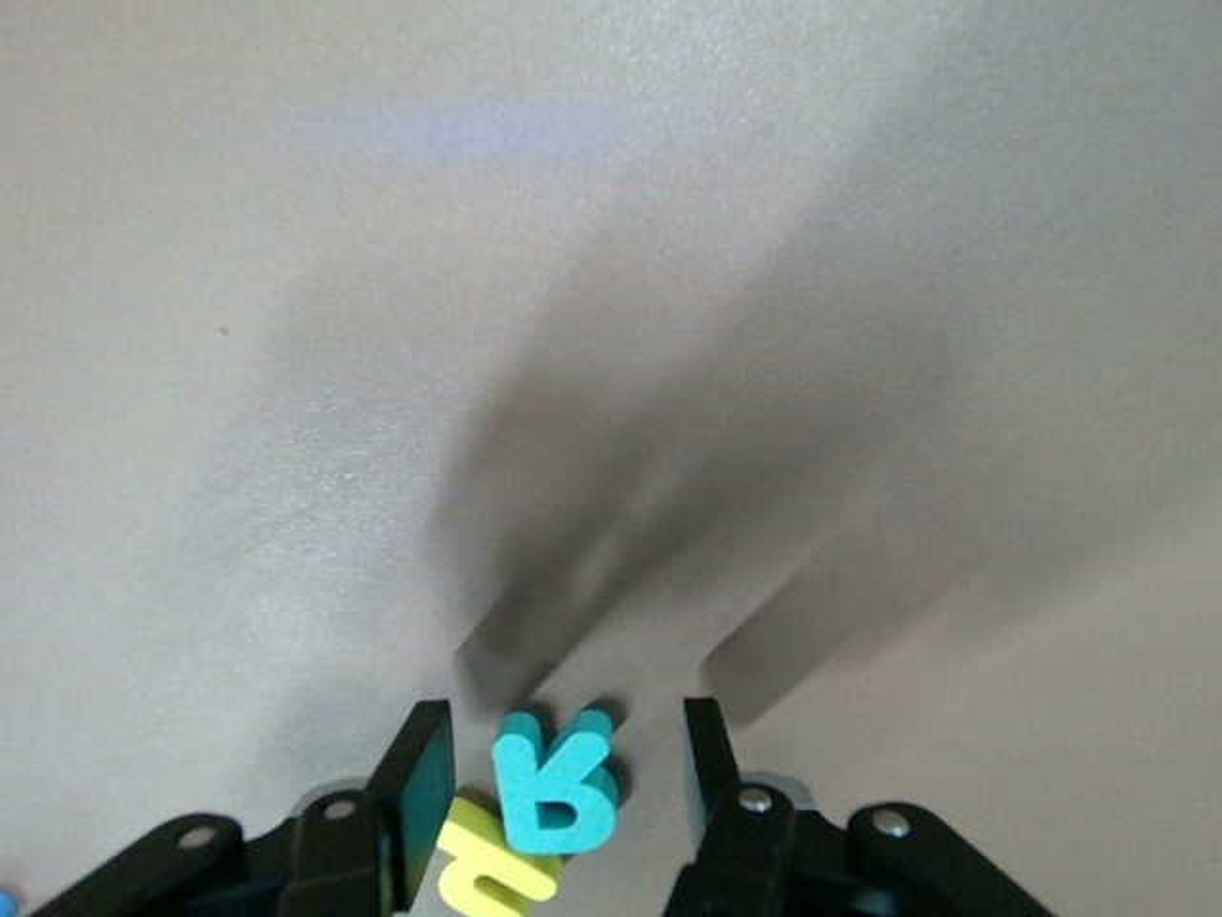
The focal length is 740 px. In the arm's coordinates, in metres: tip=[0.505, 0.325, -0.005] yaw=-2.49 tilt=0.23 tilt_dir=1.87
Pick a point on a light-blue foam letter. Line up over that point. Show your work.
Light-blue foam letter: at (558, 793)
Spot straight below the gripper: (566, 730)
Offset right in the image ≈ -0.002 m
Offset up in the image ≈ -0.012 m
Image right, in the arm's axes = (cos(yaw), sin(yaw)) = (cos(-2.49), sin(-2.49)) = (-0.795, -0.606)
Image up, in the arm's axes = (-sin(yaw), cos(yaw)) = (0.606, -0.795)
Move = offset right × image right + offset up × image up = -0.002 × (-0.795, -0.606) + (-0.012) × (0.606, -0.795) = (-0.006, 0.011) m
Target = tip + move = (0.505, 0.325) + (-0.006, 0.011) = (0.499, 0.336) m
Length of the move = √((-0.006)² + 0.011²) = 0.013 m
Lined up already (within 0.02 m)? 0.013 < 0.02, so yes
